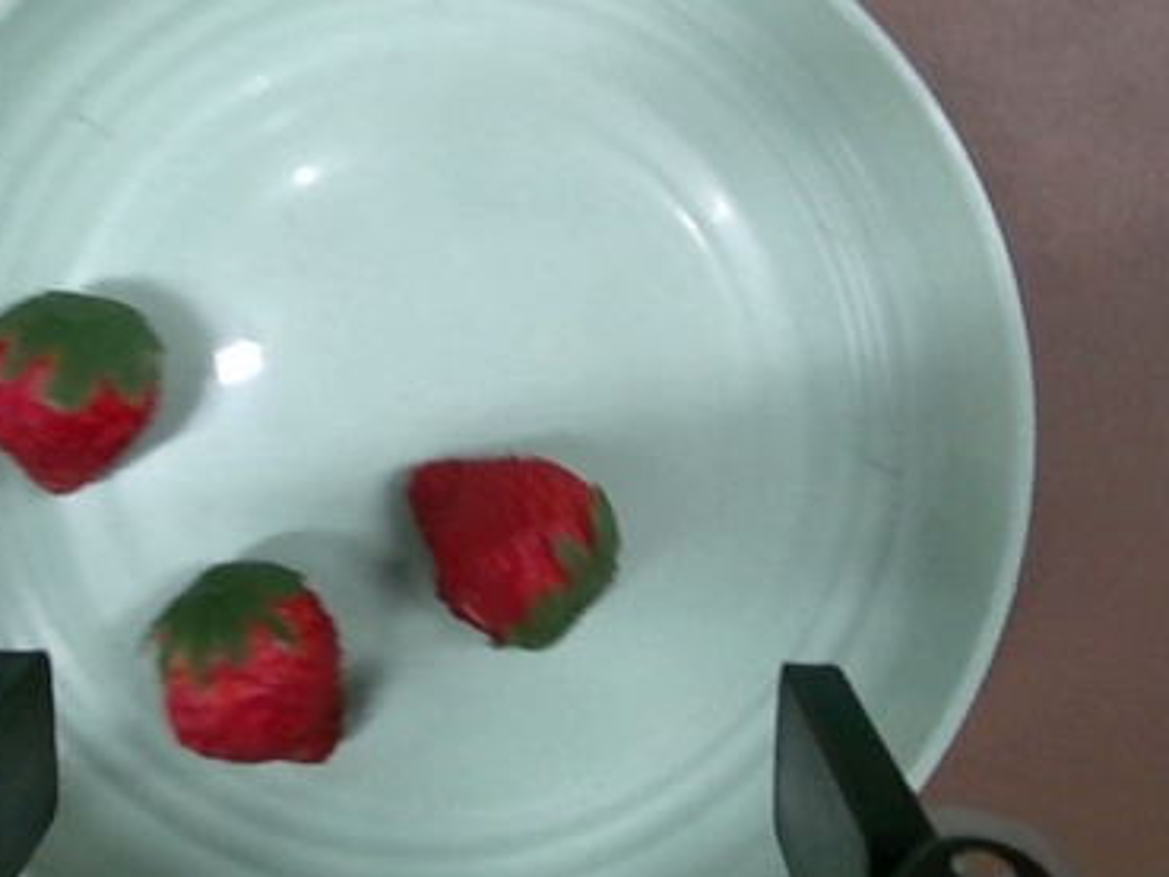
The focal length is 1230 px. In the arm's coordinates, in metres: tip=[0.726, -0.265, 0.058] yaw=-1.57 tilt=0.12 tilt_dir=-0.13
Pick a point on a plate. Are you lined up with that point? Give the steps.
Plate: pixel (467, 140)
Spot straight below the gripper: (434, 620)
Offset right in the picture ≈ 0.007 m
Offset up in the picture ≈ 0.086 m
Picture right, in the arm's axes = (cos(yaw), sin(yaw)) = (cos(-1.57), sin(-1.57)) = (0.001, -1.000)
Picture up, in the arm's axes = (-sin(yaw), cos(yaw)) = (1.000, 0.001)
Move = offset right * picture right + offset up * picture up = 0.007 * (0.001, -1.000) + 0.086 * (1.000, 0.001) = (0.086, -0.007) m
Target = tip + move = (0.726, -0.265) + (0.086, -0.007) = (0.812, -0.272) m
Length of the move = sqrt(0.086^2 + (-0.007)^2) = 0.086 m
Lined up (within 0.02 m)? 0.086 >= 0.02, so no
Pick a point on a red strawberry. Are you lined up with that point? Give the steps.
Red strawberry: pixel (517, 530)
Spot straight below the gripper: (434, 620)
Offset right in the picture ≈ 0.015 m
Offset up in the picture ≈ 0.020 m
Picture right, in the arm's axes = (cos(yaw), sin(yaw)) = (cos(-1.57), sin(-1.57)) = (0.001, -1.000)
Picture up, in the arm's axes = (-sin(yaw), cos(yaw)) = (1.000, 0.001)
Move = offset right * picture right + offset up * picture up = 0.015 * (0.001, -1.000) + 0.020 * (1.000, 0.001) = (0.020, -0.015) m
Target = tip + move = (0.726, -0.265) + (0.020, -0.015) = (0.746, -0.280) m
Length of the move = sqrt(0.020^2 + (-0.015)^2) = 0.025 m
Lined up (within 0.02 m)? 0.025 >= 0.02, so no
